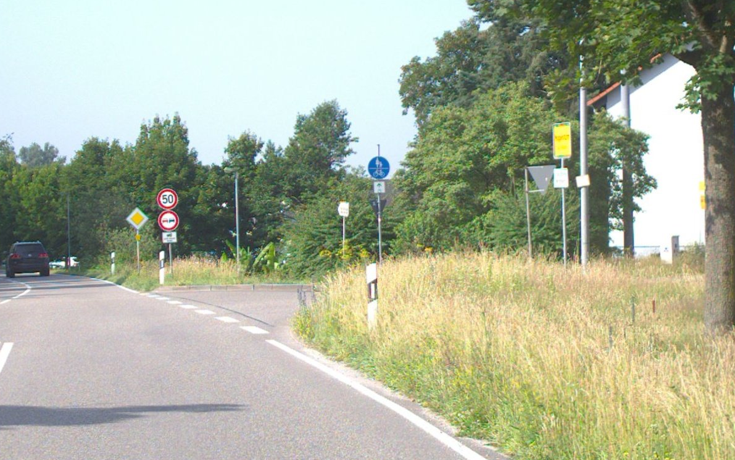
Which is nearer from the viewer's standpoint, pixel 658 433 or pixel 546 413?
pixel 658 433

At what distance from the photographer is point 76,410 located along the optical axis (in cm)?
1605

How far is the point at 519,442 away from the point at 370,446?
3.49 ft

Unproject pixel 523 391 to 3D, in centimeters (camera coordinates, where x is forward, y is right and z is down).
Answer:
(1522, 112, 115)

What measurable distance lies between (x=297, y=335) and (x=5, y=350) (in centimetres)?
421

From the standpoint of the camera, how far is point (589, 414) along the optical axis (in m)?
13.3

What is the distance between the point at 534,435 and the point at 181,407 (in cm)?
328

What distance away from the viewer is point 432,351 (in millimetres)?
20283

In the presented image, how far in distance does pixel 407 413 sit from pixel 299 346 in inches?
336

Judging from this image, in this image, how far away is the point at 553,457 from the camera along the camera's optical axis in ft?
42.9

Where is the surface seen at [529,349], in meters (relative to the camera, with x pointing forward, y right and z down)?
(15.51, 1.18, 0.87)

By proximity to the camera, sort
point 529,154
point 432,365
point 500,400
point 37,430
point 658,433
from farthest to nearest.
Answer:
point 529,154 → point 432,365 → point 500,400 → point 37,430 → point 658,433

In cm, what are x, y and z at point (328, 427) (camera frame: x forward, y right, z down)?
(1492, -28, 139)

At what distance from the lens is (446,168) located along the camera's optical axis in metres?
66.0

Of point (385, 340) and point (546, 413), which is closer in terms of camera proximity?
point (546, 413)

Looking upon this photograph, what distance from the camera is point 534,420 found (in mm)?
14349

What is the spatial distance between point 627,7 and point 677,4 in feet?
2.60

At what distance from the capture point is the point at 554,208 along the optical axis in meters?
60.2

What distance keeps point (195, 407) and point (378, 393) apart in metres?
2.07

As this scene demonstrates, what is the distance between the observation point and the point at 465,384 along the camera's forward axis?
17.2 metres

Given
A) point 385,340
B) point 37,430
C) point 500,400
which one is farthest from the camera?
point 385,340

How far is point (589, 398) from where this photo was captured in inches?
542

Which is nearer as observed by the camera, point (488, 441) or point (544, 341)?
point (488, 441)
